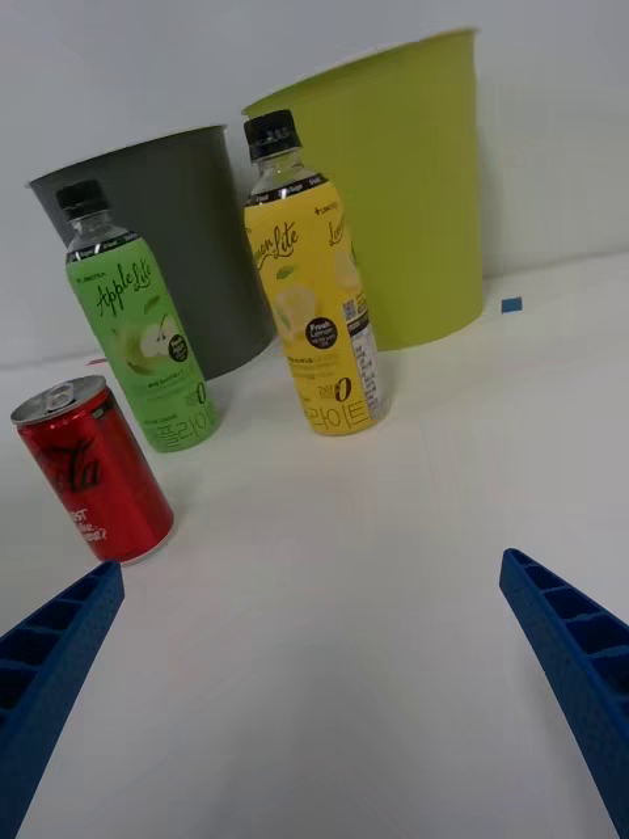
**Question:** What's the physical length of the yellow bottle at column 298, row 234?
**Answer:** 20.4 centimetres

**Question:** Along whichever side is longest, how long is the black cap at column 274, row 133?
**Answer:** 2.8 centimetres

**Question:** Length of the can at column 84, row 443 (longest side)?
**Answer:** 11.0 centimetres

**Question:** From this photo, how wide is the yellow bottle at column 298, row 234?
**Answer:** 5.9 centimetres

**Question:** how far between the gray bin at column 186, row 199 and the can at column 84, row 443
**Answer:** 28.9 centimetres

